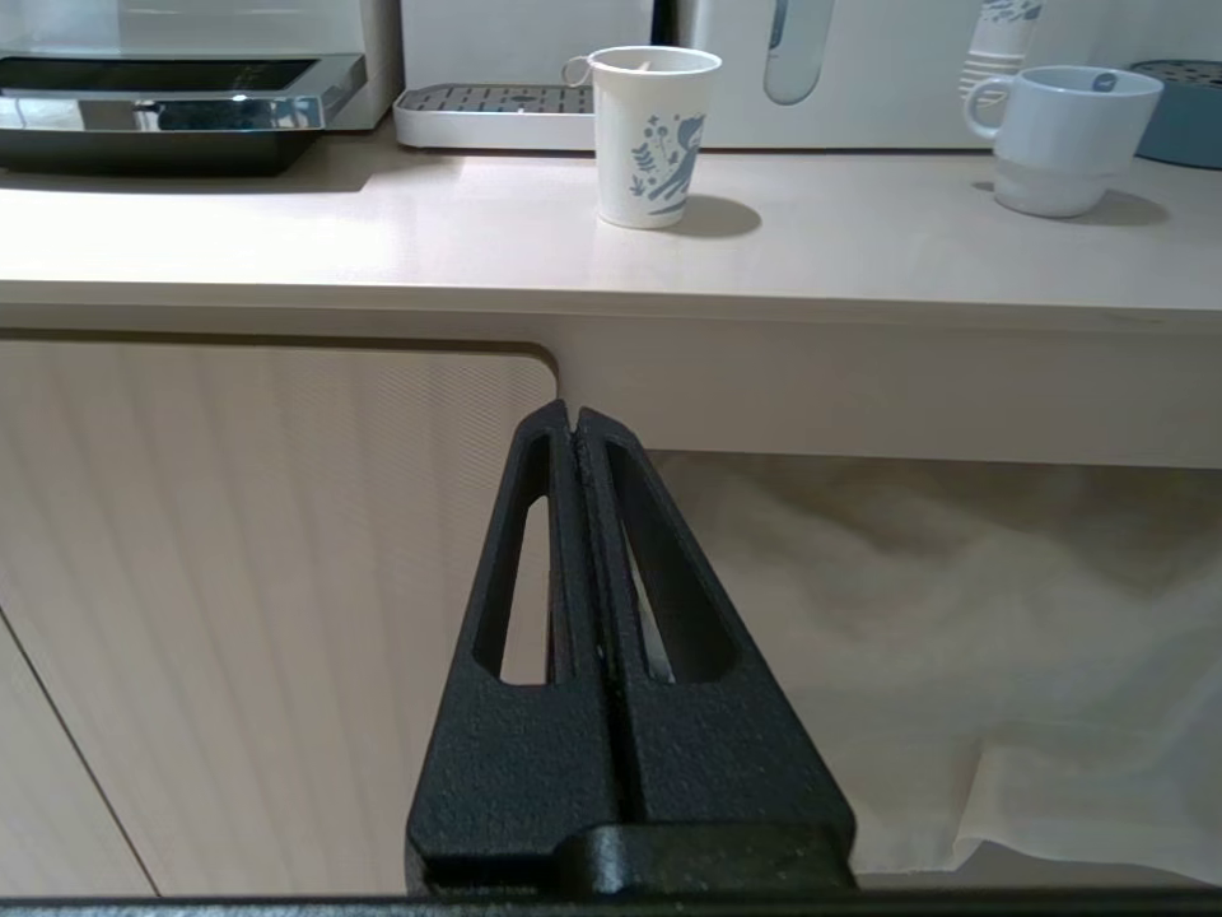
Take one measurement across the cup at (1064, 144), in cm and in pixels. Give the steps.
True size ≈ 9.7 cm
Endpoints: (1064, 66), (1064, 217)
Size in the image = 217 − 66 = 151 px
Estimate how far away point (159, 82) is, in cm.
58.1
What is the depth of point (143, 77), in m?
0.588
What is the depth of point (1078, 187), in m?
0.507
